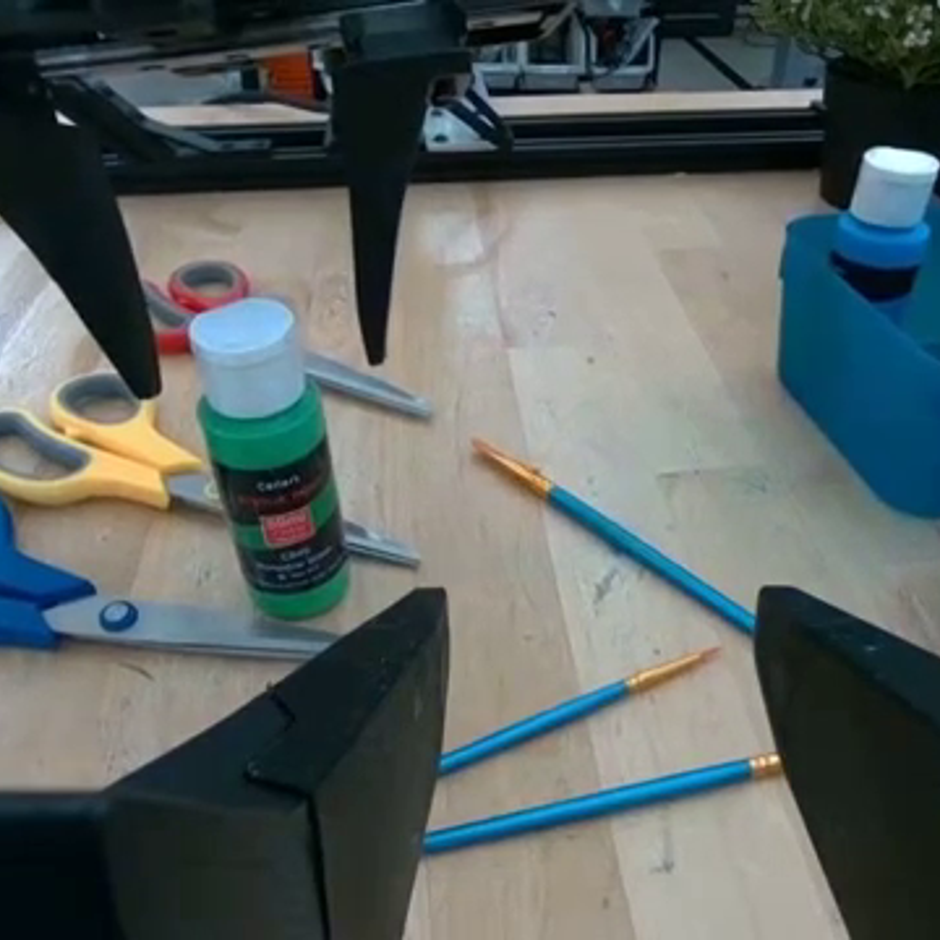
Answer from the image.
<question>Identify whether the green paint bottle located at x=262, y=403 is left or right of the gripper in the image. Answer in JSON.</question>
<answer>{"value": "left"}</answer>
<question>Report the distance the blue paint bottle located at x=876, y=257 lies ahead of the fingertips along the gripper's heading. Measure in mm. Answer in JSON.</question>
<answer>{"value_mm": 231}</answer>
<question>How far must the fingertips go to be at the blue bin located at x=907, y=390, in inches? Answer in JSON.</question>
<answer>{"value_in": 8.5}</answer>
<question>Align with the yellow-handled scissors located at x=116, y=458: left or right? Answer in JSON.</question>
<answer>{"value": "left"}</answer>
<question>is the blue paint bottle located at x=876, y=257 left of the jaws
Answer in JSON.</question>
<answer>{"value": false}</answer>
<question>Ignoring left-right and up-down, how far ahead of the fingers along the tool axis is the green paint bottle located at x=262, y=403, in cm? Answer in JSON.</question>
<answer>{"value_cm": 11.7}</answer>
